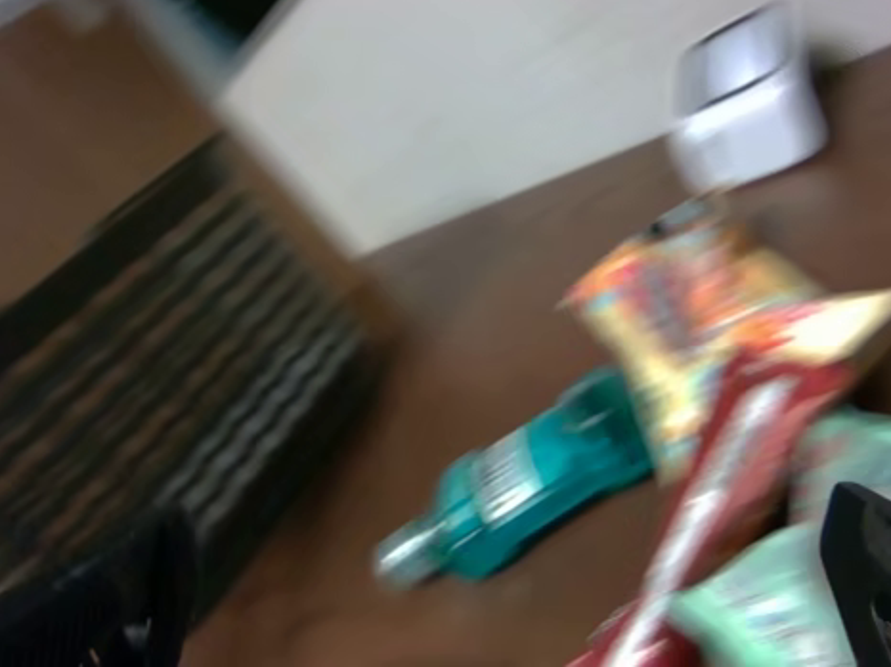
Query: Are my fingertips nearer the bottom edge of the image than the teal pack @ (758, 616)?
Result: No.
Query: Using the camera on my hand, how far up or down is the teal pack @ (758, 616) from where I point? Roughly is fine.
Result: Down: 10 centimeters.
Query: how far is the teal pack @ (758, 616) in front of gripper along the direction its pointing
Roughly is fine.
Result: 7 centimeters.
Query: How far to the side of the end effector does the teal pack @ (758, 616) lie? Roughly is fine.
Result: Right: 9 centimeters.
